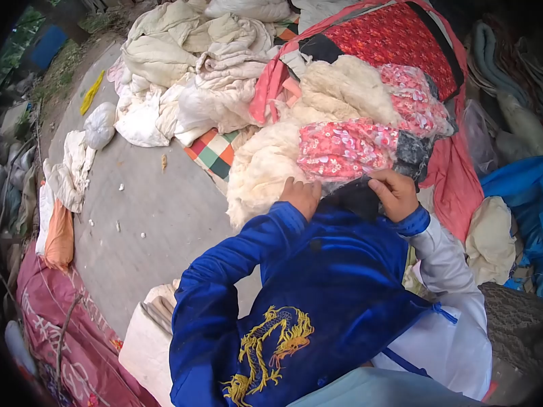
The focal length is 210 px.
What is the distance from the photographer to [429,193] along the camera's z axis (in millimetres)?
910

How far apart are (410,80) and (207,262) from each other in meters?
0.750

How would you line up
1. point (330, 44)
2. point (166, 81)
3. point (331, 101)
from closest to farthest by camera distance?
point (331, 101) < point (330, 44) < point (166, 81)

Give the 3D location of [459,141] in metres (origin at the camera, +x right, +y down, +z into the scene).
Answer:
(1.074, -0.344, 0.785)

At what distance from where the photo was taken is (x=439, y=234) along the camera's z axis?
11.76 inches

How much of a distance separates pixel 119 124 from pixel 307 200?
1628 millimetres

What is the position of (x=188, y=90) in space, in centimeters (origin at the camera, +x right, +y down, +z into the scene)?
(-44.0, -57.2, 89.5)

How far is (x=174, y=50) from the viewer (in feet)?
3.168

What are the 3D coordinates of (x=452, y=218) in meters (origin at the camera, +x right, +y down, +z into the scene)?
(0.907, 0.091, 0.752)

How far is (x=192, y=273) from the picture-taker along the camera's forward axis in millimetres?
391

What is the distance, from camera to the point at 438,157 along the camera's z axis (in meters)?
0.896

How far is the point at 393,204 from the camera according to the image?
324mm

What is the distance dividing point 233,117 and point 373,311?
1025 millimetres

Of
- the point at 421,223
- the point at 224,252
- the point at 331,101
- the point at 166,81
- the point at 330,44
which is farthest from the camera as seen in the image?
the point at 166,81

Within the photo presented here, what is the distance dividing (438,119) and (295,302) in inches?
26.22

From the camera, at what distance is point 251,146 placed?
64.0 centimetres

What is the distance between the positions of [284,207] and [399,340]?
0.353 metres

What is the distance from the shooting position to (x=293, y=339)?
23.0cm

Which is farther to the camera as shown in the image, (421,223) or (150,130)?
(150,130)

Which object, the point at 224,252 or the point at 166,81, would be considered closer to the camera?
the point at 224,252

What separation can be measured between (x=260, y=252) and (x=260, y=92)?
0.758m

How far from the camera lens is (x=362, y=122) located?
0.488 m

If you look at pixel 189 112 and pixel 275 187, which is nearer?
pixel 275 187
